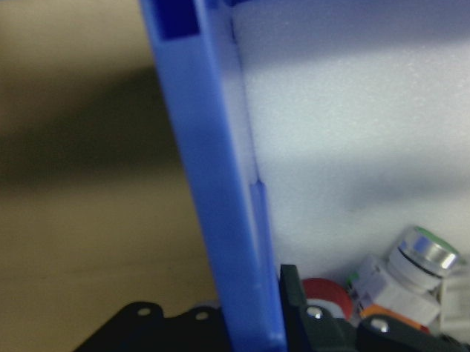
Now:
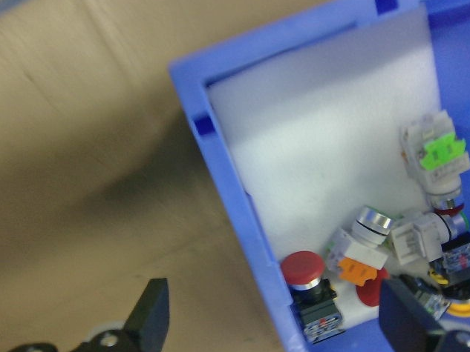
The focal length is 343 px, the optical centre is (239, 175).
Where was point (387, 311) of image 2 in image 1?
on the gripper
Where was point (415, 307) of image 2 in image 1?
on the gripper
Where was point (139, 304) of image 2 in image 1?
on the gripper
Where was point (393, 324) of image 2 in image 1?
on the gripper
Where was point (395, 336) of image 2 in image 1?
on the gripper
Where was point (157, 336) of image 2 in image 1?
on the gripper
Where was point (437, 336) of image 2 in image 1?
on the gripper
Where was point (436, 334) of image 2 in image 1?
on the gripper
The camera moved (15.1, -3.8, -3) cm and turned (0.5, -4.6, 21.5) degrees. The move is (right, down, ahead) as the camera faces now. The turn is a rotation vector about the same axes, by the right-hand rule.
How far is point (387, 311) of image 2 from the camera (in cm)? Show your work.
Match in image 1: it moves with the camera, so can't triangulate
Depth by eye ~ 13.1 cm
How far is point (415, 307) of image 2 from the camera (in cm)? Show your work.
Match in image 1: it moves with the camera, so can't triangulate
Depth by eye ~ 11.6 cm
